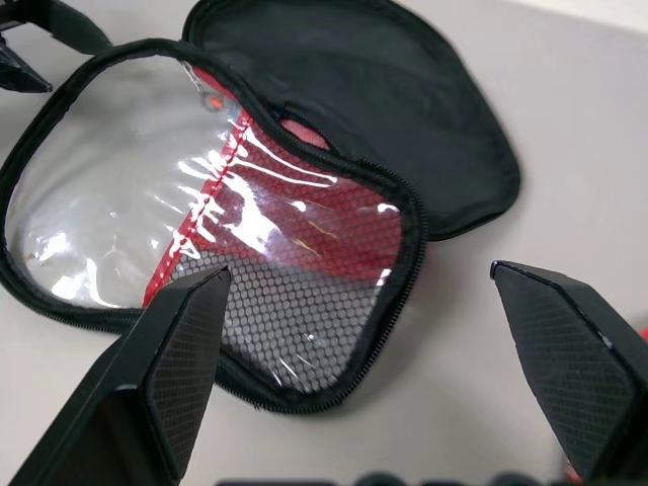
Which is closer: the spot at pixel x=537, y=351, the spot at pixel x=532, y=200?
=> The spot at pixel x=537, y=351, it seems.
Which sits further from the lens, the spot at pixel x=608, y=408 or the spot at pixel x=344, y=259?
=> That's the spot at pixel x=344, y=259.
The spot at pixel x=388, y=212 is how far from the camera? Give it in centimetres.
=> 20.3 centimeters.
How distant is the spot at pixel x=388, y=212 from the spot at pixel x=344, y=259? Give it in centimetres.
=> It comes to 3.3 centimeters.
What is the Euclidean distance between the spot at pixel x=431, y=331 and the spot at pixel x=134, y=100? Give it in centimetres.
=> My estimate is 23.9 centimeters.
Estimate how far from the lens the spot at pixel x=431, y=331 is. Give it in centimetres.
=> Somewhere near 17.6 centimeters.
Between the spot at pixel x=532, y=200 and the spot at pixel x=537, y=351, what's the distance? Give it in centimetres.
=> Straight line: 17.2 centimeters.
